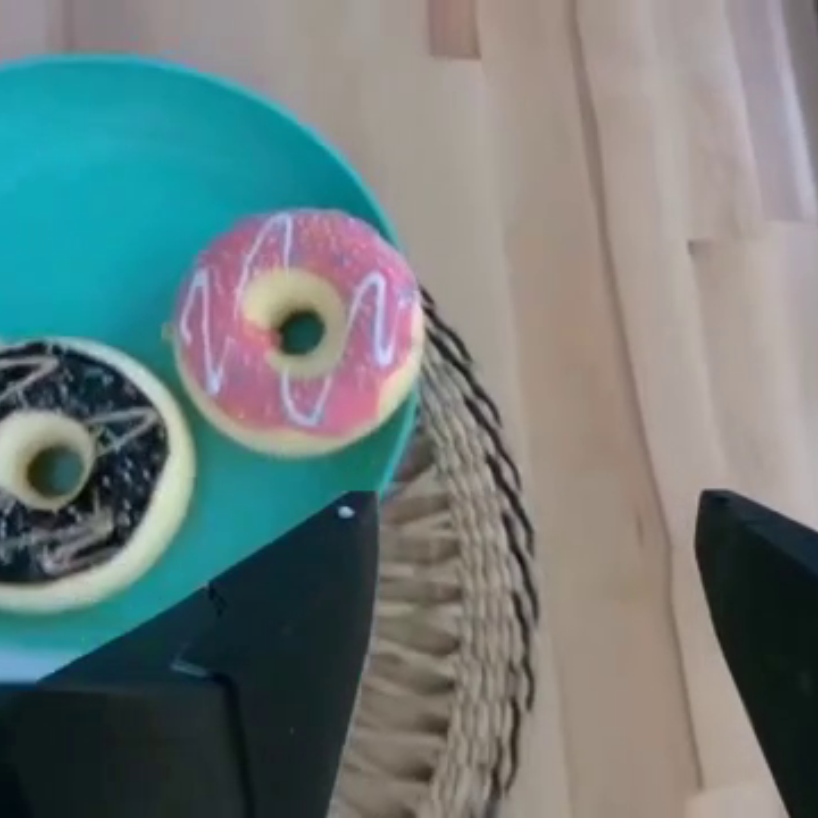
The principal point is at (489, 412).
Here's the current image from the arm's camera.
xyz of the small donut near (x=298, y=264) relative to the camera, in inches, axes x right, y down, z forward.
(-2.3, -1.7, 9.3)
